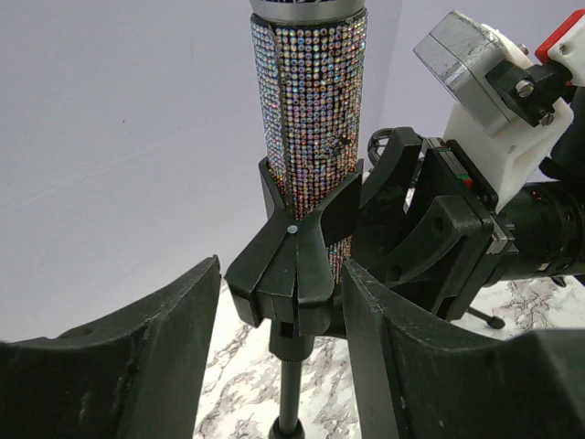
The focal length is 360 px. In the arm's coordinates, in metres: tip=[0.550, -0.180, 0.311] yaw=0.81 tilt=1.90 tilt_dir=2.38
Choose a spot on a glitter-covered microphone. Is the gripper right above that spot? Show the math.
Glitter-covered microphone: at (309, 43)
Spot straight below the gripper: (279, 268)
Offset right in the picture ~ 0.011 m
Offset up in the picture ~ 0.005 m
Picture right, in the arm's axes = (cos(yaw), sin(yaw)) = (cos(0.81), sin(0.81)) = (0.689, 0.724)
Picture up, in the arm's axes = (-sin(yaw), cos(yaw)) = (-0.724, 0.689)
Move = offset right * picture right + offset up * picture up = 0.011 * (0.689, 0.724) + 0.005 * (-0.724, 0.689) = (0.004, 0.011) m
New position = tip + move = (0.550, -0.180) + (0.004, 0.011) = (0.554, -0.169) m
Distance to move = sqrt(0.004**2 + 0.011**2) = 0.012 m
Lined up (within 0.02 m)? 0.012 < 0.02, so yes
